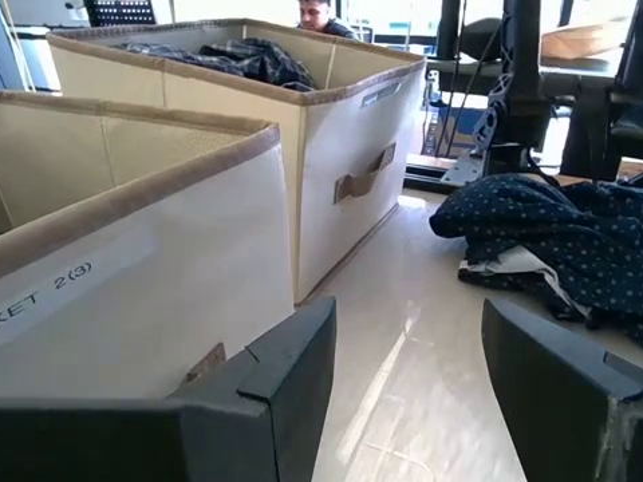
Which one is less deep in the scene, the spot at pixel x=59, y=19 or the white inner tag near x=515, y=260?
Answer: the white inner tag near x=515, y=260
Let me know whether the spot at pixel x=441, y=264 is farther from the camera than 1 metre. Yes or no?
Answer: no
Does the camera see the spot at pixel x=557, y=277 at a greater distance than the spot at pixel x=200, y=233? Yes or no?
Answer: yes
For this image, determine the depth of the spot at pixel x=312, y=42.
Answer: 0.630 metres
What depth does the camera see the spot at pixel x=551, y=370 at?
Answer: 0.069 metres
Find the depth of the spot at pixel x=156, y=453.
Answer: 0.037 metres
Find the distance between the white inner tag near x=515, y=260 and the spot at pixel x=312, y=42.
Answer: 0.423 metres
